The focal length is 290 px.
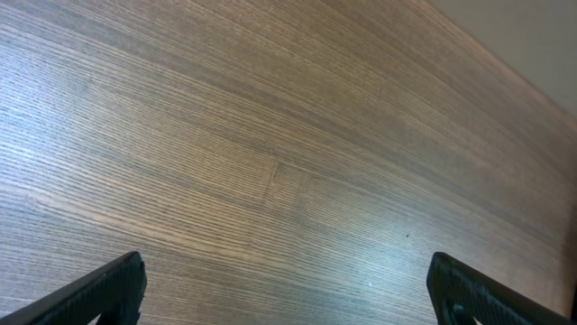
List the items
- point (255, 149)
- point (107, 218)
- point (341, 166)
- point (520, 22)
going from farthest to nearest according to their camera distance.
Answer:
point (520, 22), point (341, 166), point (255, 149), point (107, 218)

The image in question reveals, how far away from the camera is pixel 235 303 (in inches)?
9.79

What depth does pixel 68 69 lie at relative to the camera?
218 millimetres

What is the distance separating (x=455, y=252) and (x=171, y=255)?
32.9 cm

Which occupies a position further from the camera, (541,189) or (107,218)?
(541,189)

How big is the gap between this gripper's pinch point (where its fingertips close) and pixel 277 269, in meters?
0.183

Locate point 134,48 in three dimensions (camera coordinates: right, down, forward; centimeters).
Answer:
(-12.6, -9.4, 23.8)

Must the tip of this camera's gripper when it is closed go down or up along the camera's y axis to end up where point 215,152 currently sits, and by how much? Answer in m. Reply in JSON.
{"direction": "up", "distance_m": 0.043}

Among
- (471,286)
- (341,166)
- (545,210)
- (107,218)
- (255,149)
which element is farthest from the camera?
(545,210)

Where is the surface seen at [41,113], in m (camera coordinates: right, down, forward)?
(-0.178, -0.036, 0.208)

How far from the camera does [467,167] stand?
0.386 meters

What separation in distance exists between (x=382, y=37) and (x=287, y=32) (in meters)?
0.127

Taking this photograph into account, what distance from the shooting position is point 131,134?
9.07 inches

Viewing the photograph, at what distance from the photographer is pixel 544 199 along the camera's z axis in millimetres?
451

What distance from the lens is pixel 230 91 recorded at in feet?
0.874

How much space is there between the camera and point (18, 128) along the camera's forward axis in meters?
0.202

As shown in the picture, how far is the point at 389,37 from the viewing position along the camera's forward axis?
0.353 m

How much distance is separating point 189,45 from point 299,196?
0.554 feet

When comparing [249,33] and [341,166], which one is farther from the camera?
[341,166]

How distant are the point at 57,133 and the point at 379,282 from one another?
31.9 centimetres

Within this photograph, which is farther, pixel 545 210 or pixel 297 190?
pixel 545 210

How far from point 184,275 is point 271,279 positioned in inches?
2.99

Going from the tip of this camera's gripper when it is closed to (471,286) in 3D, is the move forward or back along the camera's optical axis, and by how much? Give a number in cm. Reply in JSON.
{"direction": "back", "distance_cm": 2.2}

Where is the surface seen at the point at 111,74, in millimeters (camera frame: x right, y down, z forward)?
(-140, -70, 229)

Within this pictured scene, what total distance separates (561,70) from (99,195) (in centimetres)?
60.4

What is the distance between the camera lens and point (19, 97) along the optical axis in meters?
0.204

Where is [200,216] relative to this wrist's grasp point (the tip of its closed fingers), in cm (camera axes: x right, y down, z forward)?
(-7.3, 1.1, 15.0)
